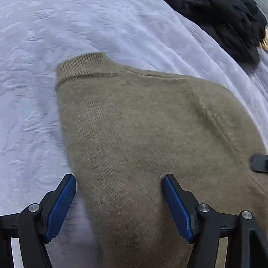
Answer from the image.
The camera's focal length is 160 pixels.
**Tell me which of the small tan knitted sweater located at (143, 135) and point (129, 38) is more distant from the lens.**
point (129, 38)

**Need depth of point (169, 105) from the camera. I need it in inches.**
6.7

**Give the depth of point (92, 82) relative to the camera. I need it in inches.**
6.0

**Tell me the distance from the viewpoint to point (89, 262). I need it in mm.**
102

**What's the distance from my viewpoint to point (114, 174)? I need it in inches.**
4.8

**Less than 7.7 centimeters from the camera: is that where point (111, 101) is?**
No.

